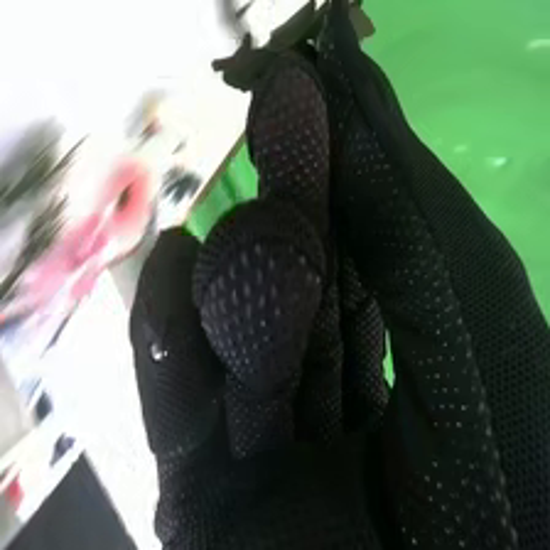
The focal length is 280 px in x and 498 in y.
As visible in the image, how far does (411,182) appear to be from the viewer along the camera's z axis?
0.209 ft

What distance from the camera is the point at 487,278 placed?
5.9 cm

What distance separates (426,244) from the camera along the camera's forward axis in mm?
61

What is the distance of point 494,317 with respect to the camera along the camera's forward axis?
0.06 metres

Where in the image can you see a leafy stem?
(239,65)

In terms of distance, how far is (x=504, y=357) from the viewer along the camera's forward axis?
0.06 meters

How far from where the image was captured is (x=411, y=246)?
62mm
